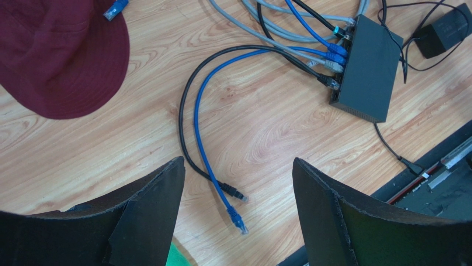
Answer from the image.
**Question:** Cropping steadily from the left border, which object starts losing pixels first: the maroon hat at (64,47) or the plug at (236,220)?
**Answer:** the maroon hat

**Question:** If the two vertical halves of the frame changed places, would the maroon hat at (64,47) be found to the right of the centre line?
**Answer:** yes

